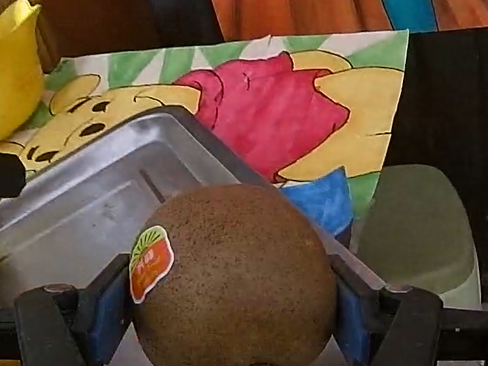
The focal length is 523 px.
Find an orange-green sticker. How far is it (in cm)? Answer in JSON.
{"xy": [152, 264], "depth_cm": 11.7}
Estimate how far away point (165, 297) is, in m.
0.111
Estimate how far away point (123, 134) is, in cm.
34.0
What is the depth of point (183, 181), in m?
0.290
